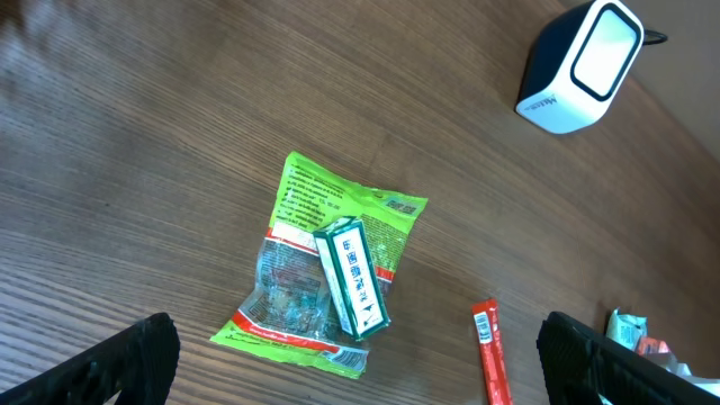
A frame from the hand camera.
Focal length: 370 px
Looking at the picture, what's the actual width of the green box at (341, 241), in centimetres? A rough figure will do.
4 centimetres, roughly.
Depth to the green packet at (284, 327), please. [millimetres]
Looks like 282 millimetres.
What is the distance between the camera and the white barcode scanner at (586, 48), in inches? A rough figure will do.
Roughly 15 inches from the viewpoint.
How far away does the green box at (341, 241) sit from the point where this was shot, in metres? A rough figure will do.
Depth: 0.28 metres.
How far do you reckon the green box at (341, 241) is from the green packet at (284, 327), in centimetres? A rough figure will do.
That's roughly 8 centimetres.
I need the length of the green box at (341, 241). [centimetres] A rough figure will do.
around 10 centimetres
